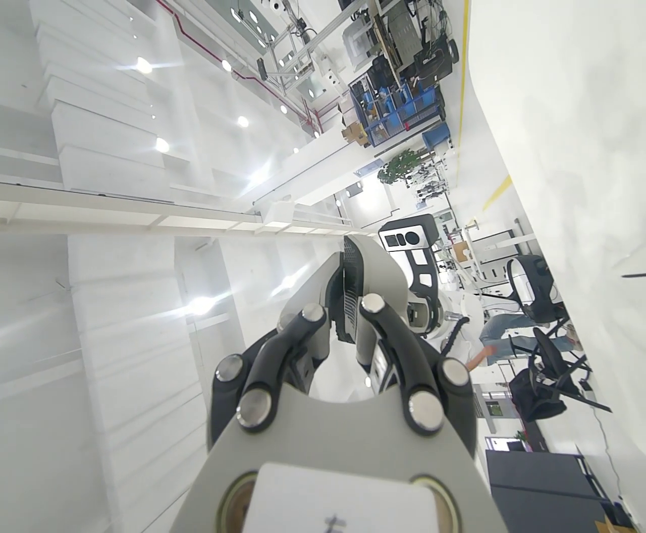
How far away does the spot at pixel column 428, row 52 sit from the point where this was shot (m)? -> 2.977 meters
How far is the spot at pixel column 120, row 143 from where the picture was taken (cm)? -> 365.0 centimeters
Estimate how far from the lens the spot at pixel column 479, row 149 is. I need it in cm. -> 320.6 centimeters
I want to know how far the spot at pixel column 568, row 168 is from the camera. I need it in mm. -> 211 millimeters
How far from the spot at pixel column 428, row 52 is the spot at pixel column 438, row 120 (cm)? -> 199.5 centimeters
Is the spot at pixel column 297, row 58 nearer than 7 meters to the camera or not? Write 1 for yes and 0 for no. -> 1
